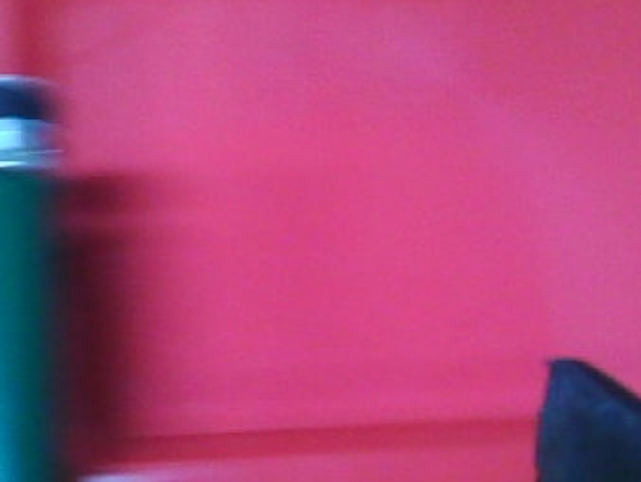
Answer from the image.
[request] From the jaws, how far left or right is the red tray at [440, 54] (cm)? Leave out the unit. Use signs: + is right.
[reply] 7.2
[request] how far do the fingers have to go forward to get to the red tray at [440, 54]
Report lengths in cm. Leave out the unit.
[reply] 22.7
